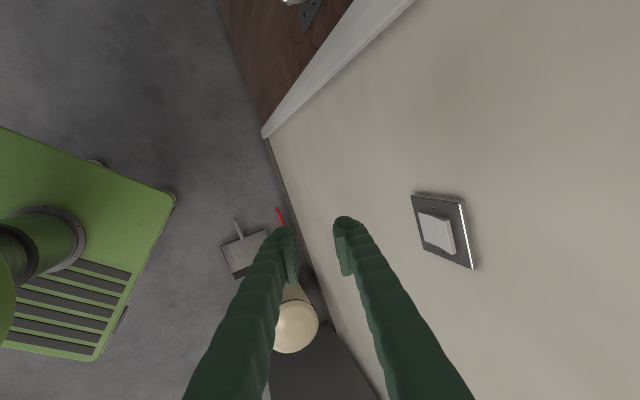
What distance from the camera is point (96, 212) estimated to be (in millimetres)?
781

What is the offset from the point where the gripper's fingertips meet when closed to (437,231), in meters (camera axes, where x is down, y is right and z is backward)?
(-0.001, 0.149, -0.095)

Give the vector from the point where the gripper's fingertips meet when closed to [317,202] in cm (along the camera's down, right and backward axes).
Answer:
(-3.1, -0.5, -65.4)

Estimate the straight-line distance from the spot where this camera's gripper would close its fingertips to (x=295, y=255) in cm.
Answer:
2.2

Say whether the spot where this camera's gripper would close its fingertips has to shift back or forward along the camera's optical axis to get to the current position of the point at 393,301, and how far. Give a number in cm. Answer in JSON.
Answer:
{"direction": "back", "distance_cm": 12.3}

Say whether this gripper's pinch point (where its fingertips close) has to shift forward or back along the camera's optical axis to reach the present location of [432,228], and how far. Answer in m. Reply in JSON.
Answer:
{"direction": "forward", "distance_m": 0.105}

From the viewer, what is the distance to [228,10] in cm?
111.0

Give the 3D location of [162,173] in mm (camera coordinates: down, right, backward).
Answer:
(-129, -766, -1275)

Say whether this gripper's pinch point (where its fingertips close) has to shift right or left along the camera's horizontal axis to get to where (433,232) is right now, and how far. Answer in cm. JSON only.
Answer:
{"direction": "right", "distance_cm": 14.9}

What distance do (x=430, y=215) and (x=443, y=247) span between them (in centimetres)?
4.2

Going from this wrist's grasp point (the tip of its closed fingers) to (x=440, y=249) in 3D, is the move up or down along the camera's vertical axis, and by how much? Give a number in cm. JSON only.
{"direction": "down", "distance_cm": 2.5}

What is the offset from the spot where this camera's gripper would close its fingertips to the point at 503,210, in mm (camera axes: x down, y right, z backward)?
(-30, 178, -19)

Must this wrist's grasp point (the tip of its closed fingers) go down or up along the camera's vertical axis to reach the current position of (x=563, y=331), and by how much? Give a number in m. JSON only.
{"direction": "down", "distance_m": 0.079}

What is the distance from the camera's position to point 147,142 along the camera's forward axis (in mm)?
1241

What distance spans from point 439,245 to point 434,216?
0.04m

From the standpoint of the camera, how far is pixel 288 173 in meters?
1.17

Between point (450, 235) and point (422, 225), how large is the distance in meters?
0.05

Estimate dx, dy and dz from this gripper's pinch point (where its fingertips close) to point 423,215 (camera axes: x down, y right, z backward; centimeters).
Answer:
(-1.9, 13.9, -11.4)

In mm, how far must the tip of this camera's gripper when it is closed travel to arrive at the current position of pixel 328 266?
901

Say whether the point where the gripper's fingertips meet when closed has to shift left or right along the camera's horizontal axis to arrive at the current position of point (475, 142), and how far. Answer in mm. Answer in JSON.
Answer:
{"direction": "right", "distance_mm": 152}
